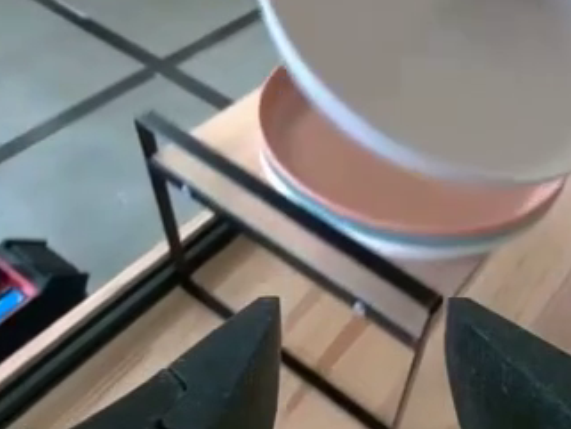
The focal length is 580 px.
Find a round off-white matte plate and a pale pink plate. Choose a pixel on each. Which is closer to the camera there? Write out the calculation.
Round off-white matte plate: at (450, 47), depth ≈ 27.7 cm
Pale pink plate: at (383, 198), depth ≈ 32.1 cm
Depths: 27.7 < 32.1
Closer: round off-white matte plate
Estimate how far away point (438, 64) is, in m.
0.266
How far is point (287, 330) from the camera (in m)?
0.448
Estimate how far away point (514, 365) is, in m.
0.077
